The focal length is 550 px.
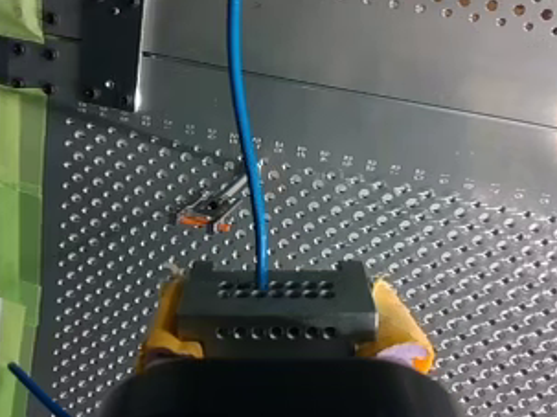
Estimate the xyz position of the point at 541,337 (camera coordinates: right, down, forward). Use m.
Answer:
(0.227, 0.111, 0.482)

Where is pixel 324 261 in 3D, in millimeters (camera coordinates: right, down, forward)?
(41, 48, 496)

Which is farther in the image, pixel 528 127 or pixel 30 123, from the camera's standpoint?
pixel 30 123

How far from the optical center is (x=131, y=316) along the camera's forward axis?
542mm

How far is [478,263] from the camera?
1.555 ft

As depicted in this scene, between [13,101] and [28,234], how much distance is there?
0.126 meters

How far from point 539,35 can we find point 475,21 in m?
0.048

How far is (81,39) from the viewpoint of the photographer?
0.477 metres

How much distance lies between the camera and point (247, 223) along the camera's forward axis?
0.497 m

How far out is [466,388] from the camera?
1.659 ft

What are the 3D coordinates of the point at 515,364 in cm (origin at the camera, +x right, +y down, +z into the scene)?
(21.0, 13.8, 49.3)

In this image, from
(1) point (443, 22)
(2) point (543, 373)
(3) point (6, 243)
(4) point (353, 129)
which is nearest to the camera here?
(1) point (443, 22)

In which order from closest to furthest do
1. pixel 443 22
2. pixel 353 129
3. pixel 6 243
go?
pixel 443 22
pixel 353 129
pixel 6 243

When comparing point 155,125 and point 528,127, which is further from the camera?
point 155,125

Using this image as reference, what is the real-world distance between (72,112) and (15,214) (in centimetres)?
12.0

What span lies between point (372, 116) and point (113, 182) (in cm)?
24.0

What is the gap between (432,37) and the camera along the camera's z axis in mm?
434

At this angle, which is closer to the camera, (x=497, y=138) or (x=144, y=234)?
(x=497, y=138)

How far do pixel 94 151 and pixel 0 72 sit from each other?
0.362ft

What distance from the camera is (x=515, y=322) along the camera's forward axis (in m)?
0.482

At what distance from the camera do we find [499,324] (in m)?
0.485

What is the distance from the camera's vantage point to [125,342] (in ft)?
1.809

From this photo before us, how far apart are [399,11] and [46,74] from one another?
0.999ft
